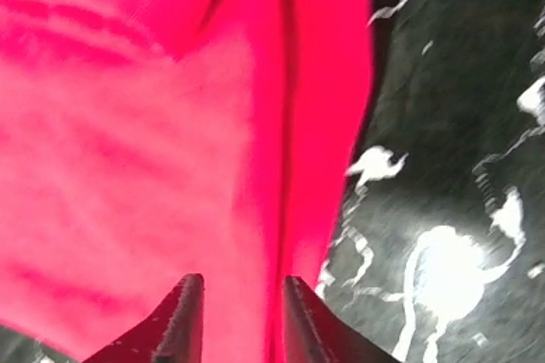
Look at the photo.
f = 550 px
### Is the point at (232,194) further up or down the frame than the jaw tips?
The point at (232,194) is further up in the frame.

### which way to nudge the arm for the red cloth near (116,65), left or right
left

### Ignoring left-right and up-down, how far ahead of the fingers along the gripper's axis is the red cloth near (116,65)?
Around 6.0 centimetres forward.

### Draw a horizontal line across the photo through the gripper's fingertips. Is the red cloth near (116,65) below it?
No.

